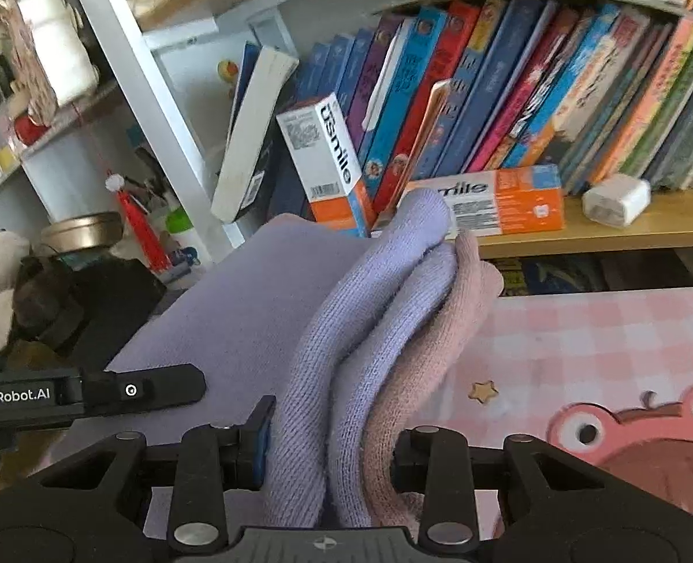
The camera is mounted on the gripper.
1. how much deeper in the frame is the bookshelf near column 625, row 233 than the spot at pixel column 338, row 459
0.199 meters.
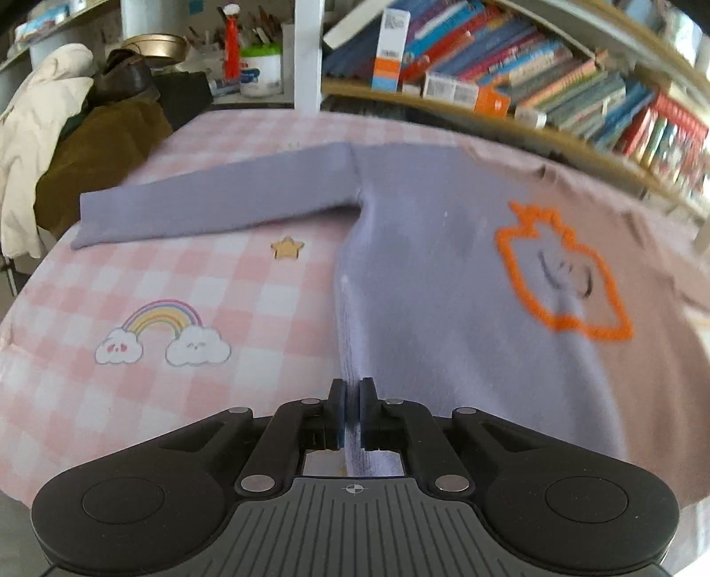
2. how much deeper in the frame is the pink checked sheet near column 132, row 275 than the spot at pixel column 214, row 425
0.140 meters.
